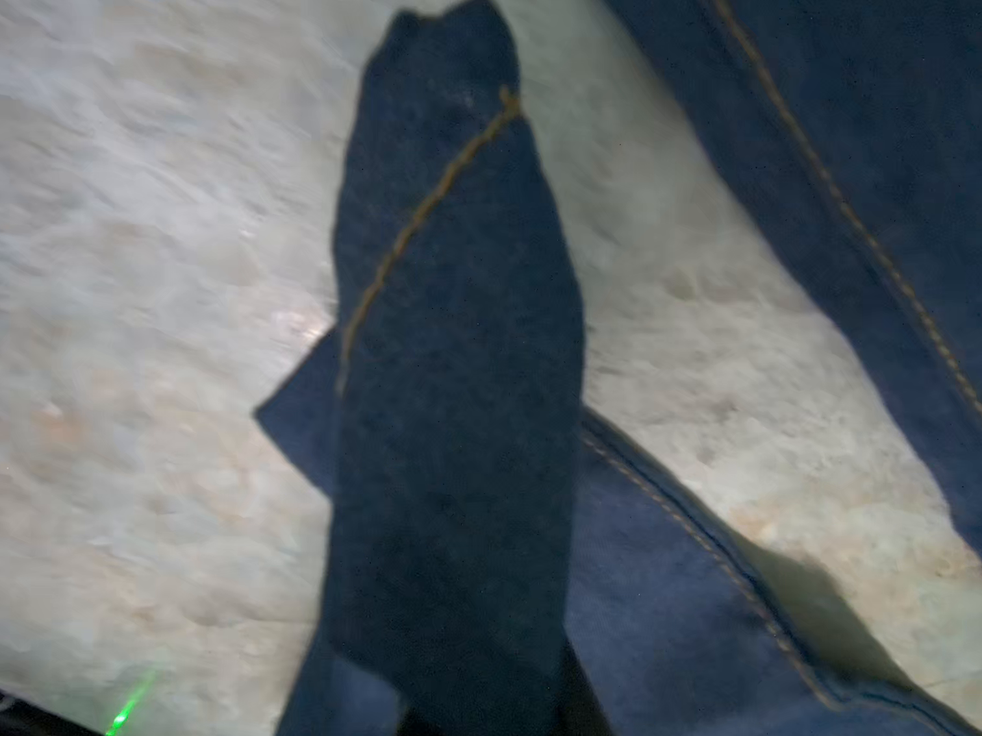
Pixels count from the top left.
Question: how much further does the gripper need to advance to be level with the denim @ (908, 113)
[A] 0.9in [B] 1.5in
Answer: B

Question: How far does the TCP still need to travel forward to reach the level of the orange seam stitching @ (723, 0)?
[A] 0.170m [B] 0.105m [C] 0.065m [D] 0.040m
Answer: D

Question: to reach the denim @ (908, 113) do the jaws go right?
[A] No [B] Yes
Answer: B

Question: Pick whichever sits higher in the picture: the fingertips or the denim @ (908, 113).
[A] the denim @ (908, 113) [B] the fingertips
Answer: A

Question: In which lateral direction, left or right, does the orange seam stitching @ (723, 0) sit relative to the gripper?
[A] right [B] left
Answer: A

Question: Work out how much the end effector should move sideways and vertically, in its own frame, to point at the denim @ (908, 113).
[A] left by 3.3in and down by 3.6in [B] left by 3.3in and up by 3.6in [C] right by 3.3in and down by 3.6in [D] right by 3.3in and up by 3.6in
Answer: D

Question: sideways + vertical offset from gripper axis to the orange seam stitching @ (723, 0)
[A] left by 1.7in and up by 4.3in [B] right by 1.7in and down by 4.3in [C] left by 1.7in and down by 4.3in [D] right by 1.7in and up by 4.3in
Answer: D

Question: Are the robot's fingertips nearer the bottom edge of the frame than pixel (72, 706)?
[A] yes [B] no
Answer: B

